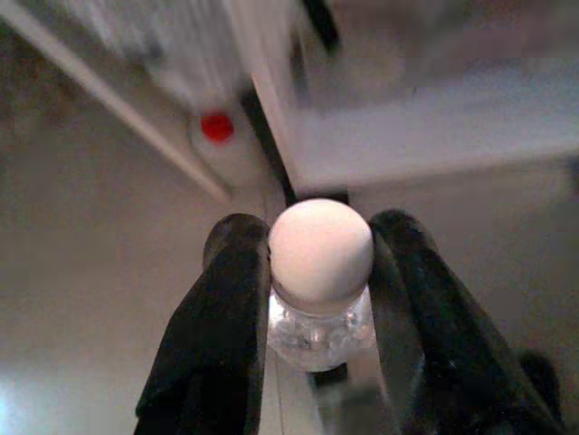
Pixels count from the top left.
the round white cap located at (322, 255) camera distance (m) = 0.09
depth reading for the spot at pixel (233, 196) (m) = 0.69
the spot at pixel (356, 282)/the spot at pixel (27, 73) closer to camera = spot at pixel (356, 282)
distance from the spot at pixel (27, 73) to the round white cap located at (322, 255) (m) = 1.06
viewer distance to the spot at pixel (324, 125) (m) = 0.62
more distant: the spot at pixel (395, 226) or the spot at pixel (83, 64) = spot at pixel (83, 64)
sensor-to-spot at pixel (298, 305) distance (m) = 0.09
